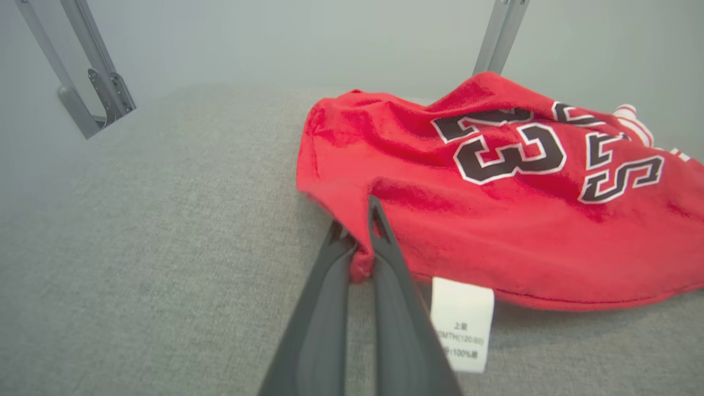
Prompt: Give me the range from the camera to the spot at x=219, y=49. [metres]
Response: Roughly 0.658 metres.

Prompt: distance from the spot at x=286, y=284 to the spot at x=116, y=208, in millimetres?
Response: Straight line: 150 millimetres.

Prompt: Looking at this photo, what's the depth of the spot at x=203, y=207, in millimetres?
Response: Its depth is about 199 millimetres.

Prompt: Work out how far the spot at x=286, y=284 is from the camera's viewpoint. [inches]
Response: 6.3 inches or so.

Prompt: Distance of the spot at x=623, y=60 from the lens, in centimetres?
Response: Roughly 57.1 centimetres from the viewpoint.

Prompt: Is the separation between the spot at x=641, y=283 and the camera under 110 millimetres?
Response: nope

